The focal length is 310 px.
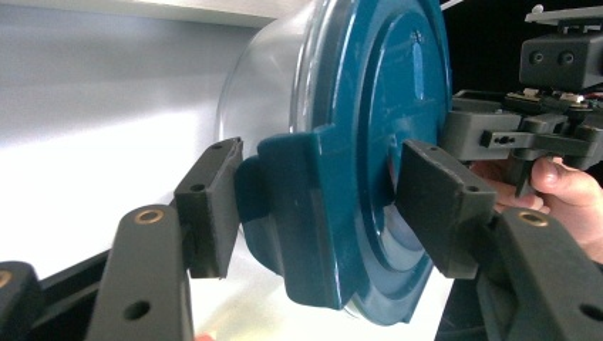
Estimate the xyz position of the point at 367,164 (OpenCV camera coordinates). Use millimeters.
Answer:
(21, -2, 98)

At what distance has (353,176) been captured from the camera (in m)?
0.09

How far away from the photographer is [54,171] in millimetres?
99

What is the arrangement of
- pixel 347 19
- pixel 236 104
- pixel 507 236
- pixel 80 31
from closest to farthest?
pixel 507 236, pixel 347 19, pixel 80 31, pixel 236 104

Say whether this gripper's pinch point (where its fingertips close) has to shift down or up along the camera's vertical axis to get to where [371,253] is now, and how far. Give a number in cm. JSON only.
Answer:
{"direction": "down", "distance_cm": 3.4}

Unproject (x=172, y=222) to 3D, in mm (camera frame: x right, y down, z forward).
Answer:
(-29, 12, 70)

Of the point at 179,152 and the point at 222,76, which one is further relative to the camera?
the point at 222,76

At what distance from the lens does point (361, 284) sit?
3.93 inches

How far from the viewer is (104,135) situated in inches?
4.41

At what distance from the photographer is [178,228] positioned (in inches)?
2.71

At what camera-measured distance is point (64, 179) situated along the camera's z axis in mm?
101

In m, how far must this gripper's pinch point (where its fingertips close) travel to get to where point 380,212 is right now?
0.03

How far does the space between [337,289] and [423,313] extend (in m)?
0.25

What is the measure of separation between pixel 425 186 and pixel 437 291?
288 mm

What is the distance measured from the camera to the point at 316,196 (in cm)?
8.3

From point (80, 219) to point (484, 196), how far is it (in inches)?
4.81

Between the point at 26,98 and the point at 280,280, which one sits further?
the point at 280,280

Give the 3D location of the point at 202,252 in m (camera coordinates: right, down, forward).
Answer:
(-0.025, 0.020, 0.077)

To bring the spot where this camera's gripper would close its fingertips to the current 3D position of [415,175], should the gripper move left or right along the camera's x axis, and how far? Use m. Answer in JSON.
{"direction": "right", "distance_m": 0.032}

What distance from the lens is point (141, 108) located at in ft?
0.41

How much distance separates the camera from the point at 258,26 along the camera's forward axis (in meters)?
0.18

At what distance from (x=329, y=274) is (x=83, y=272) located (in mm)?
60

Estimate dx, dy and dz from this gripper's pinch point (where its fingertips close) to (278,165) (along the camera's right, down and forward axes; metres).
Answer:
(-0.011, 0.003, -0.021)

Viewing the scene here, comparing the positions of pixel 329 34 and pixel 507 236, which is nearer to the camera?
pixel 507 236

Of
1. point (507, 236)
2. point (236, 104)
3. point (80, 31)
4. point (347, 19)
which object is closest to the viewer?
point (507, 236)

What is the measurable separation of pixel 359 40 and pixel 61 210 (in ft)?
0.35
